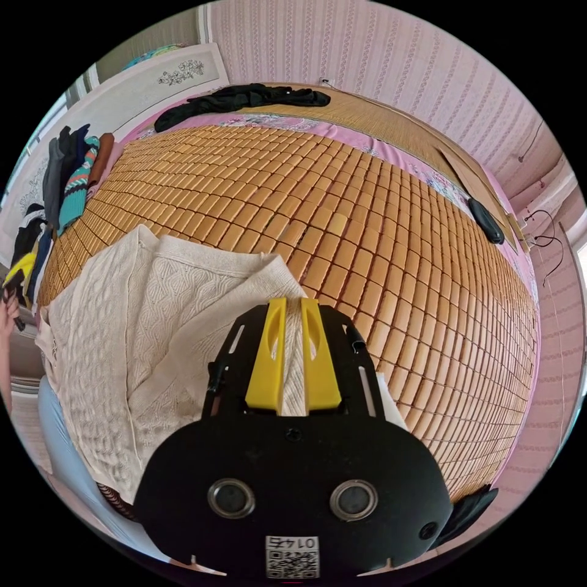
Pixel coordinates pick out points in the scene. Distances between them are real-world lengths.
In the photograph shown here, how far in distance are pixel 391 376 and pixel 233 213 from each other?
261mm

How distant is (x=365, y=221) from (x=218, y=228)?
186mm

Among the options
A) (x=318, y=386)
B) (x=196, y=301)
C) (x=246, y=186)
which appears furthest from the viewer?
(x=246, y=186)

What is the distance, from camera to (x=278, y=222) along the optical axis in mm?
189

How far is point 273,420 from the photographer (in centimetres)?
4.8

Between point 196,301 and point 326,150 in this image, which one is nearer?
point 196,301

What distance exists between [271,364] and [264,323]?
28mm

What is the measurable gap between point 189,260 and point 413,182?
0.404 metres

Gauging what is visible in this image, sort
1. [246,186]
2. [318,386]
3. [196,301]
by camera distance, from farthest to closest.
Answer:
[246,186], [196,301], [318,386]

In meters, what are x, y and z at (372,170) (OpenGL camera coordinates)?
(0.143, 0.236, -0.236)

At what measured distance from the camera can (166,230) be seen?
7.25 inches

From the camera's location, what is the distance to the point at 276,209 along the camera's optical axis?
0.195m

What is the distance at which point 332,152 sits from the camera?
244 mm

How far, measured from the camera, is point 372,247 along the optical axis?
0.188m

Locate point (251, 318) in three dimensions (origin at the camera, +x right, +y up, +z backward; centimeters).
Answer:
(-2.5, -1.0, -9.8)

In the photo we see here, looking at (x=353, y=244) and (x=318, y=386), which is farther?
(x=353, y=244)

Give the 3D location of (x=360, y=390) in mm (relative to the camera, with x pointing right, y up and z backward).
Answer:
(27, -37, -61)

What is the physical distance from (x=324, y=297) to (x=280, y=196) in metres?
0.146

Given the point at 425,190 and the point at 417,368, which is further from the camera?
the point at 425,190

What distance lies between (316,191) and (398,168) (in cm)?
22.0

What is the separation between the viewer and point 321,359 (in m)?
0.075

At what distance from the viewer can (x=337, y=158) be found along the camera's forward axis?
240 mm

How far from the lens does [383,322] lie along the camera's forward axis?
165mm
